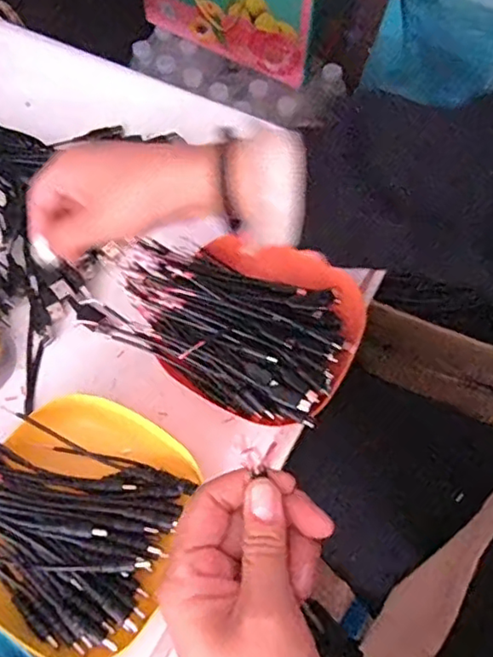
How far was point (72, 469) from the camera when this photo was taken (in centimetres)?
39.3

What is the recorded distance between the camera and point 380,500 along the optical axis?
0.471 metres

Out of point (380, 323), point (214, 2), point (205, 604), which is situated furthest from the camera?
point (214, 2)

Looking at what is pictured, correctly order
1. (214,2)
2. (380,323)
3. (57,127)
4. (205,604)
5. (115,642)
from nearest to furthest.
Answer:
1. (205,604)
2. (115,642)
3. (57,127)
4. (380,323)
5. (214,2)

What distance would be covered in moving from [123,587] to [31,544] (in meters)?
0.061

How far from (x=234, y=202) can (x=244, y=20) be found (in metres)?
0.679

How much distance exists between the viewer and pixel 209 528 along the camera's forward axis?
285 millimetres

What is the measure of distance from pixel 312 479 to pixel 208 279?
0.617ft

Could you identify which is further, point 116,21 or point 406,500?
point 116,21

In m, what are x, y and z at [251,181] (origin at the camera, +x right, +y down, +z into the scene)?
(0.003, -0.082, 0.324)

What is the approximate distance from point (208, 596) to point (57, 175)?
0.831ft

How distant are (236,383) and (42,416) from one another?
13.1 centimetres

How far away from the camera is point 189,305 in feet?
1.364

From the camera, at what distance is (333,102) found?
1.010 meters

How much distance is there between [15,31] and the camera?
0.580m

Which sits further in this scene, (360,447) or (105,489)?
(360,447)

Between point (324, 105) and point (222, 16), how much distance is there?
0.782 ft

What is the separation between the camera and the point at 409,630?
1.204 feet

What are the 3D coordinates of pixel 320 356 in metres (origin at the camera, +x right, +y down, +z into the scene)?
(0.051, 0.019, 0.414)

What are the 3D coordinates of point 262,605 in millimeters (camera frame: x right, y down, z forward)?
(6, 114, 258)

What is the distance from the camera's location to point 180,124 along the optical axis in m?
0.539

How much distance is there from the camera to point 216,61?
97.0cm

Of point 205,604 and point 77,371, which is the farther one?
point 77,371
